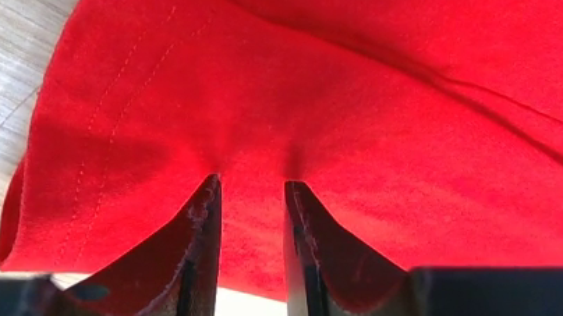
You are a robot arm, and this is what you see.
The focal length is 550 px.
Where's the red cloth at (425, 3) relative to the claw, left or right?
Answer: Aligning the TCP with the red cloth requires a shift to the right.
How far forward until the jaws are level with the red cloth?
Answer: Along the tool axis, the red cloth sits beyond the tool tip by 0.8 cm.
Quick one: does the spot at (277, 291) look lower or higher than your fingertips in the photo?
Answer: The spot at (277, 291) is lower in the photo.
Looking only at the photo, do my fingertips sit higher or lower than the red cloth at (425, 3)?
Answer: The fingertips are lower in the photo.
